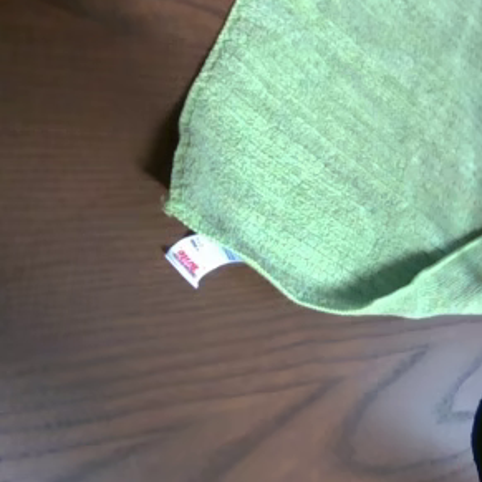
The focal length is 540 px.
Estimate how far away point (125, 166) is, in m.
0.237
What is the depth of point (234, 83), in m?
0.267
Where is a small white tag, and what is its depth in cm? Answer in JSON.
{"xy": [197, 254], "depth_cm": 25.6}
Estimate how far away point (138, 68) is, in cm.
24.1
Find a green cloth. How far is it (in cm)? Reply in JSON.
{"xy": [348, 174], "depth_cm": 30.7}
